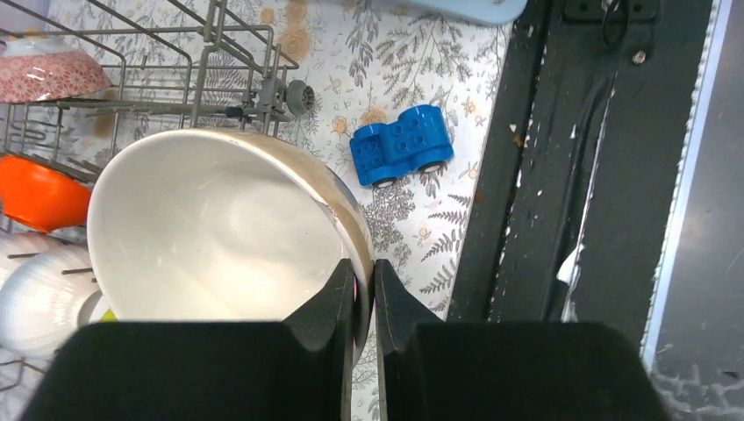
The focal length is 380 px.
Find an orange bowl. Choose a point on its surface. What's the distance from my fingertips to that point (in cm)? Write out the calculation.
Where the fingertips would meet: pixel (368, 262), depth ≈ 14.9 cm
Orange bowl: pixel (45, 199), depth ≈ 41.7 cm
Forward = object depth - fingertip depth = 41.7 - 14.9 = 26.8 cm
Right of the fingertips ≈ -36.6 cm
Down from the fingertips ≈ -3.6 cm
Total distance = √(forward² + right² + down²) = √(26.8² + (-36.6)² + (-3.6)²) = 45.5 cm
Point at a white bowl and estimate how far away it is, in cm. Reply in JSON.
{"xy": [47, 298], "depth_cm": 35.5}
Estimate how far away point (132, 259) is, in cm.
16.3
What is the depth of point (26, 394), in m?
0.547
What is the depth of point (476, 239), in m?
0.355
